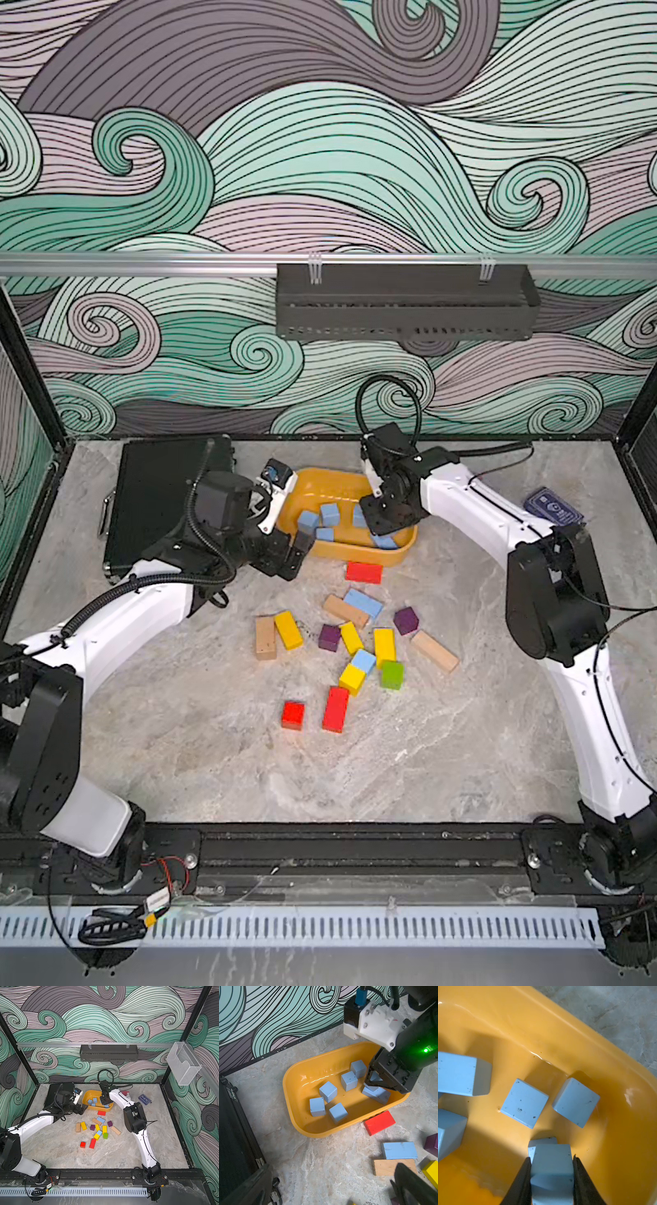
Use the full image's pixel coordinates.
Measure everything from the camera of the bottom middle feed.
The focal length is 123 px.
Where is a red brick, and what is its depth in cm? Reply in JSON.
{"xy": [379, 1122], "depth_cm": 26.3}
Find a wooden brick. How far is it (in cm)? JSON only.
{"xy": [388, 1168], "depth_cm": 22.6}
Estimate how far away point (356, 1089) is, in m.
0.313
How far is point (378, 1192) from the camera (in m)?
0.222
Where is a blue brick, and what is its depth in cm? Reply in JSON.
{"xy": [376, 1095], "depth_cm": 28.9}
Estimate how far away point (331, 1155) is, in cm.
25.0
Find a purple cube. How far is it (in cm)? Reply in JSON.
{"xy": [437, 1144], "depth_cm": 22.7}
